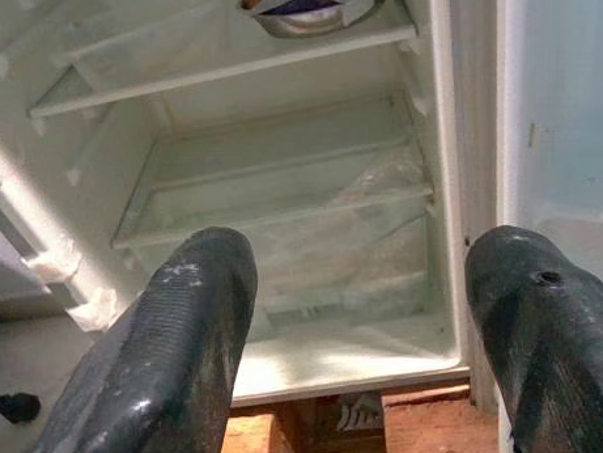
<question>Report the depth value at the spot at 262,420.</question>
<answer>0.709 meters</answer>
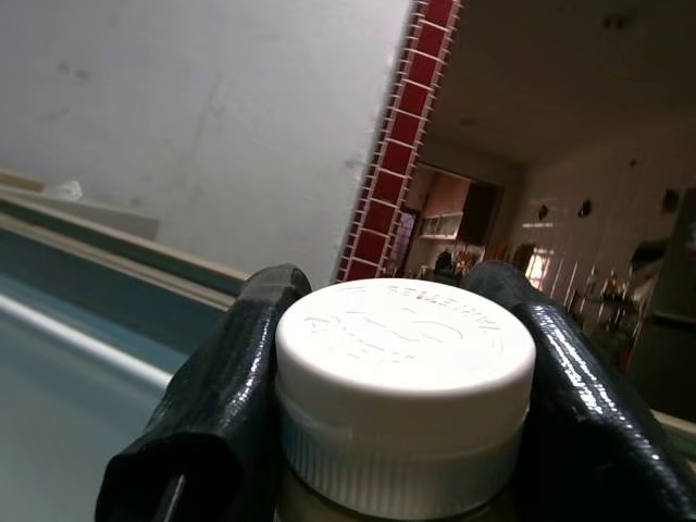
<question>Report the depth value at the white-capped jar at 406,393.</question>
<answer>0.052 meters</answer>
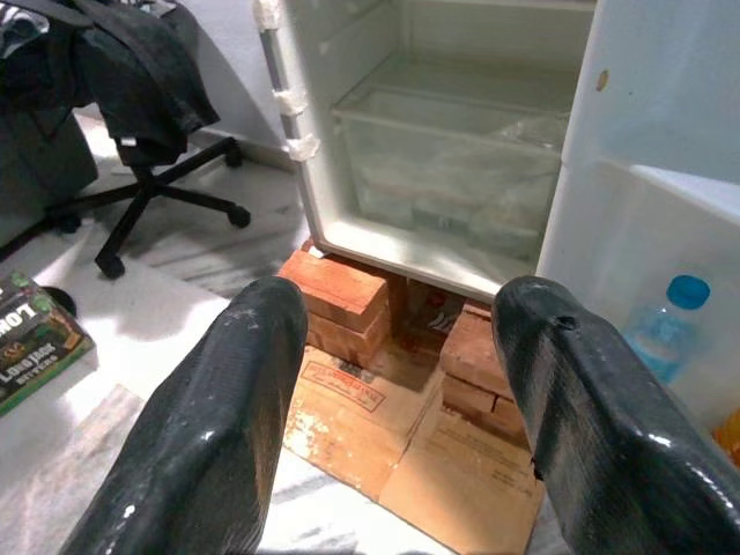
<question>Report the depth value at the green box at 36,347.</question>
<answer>0.971 meters</answer>
